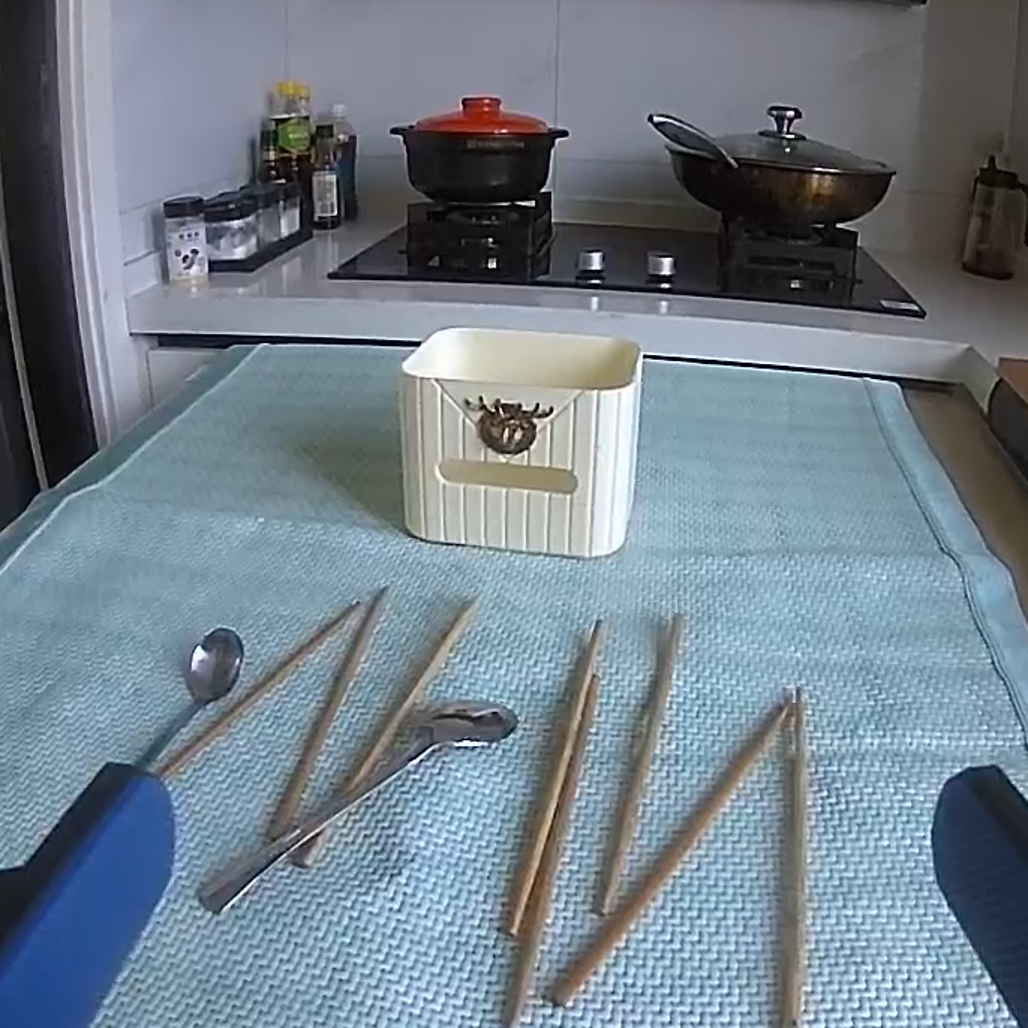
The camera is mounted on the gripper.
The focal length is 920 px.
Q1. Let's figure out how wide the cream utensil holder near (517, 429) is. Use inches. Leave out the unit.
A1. 6.5

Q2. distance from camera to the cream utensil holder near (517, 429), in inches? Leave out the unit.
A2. 24.3

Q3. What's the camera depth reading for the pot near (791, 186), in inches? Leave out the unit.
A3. 43.5

